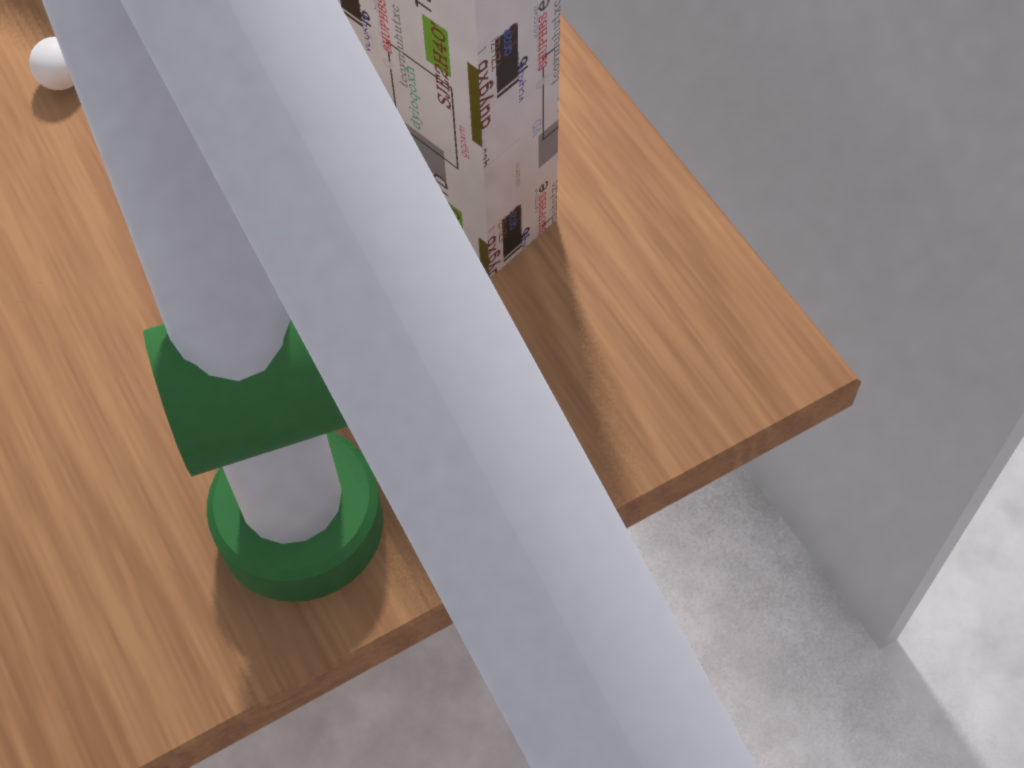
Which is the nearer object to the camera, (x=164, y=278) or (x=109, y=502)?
(x=164, y=278)

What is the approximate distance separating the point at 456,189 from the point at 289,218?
0.418m

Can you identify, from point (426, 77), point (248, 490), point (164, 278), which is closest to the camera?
point (164, 278)

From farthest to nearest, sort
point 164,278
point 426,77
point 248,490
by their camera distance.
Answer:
point 426,77 → point 248,490 → point 164,278

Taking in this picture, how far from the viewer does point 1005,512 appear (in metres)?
1.419

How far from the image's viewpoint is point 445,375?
0.335 meters

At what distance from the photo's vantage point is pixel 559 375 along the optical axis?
0.768 m

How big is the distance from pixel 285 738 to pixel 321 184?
1.061m

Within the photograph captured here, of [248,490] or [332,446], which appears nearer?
[248,490]

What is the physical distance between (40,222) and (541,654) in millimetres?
589

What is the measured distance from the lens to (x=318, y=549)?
2.235 feet

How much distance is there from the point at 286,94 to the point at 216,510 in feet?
1.268

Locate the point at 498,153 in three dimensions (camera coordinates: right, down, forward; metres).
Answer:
(-0.007, -0.116, 0.717)

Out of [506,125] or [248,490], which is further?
[506,125]

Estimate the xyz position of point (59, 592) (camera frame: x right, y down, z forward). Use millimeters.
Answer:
(-225, 104, 710)

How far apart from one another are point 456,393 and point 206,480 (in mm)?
433

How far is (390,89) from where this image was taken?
0.731m

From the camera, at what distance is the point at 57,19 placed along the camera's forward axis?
0.464 m

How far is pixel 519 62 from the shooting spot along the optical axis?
0.677 m

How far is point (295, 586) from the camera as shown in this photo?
68.4 cm

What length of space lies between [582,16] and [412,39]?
65.5 cm

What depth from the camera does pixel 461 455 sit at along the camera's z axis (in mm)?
333

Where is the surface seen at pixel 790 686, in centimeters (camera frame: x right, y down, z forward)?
(26.0, 28.3, 133.3)
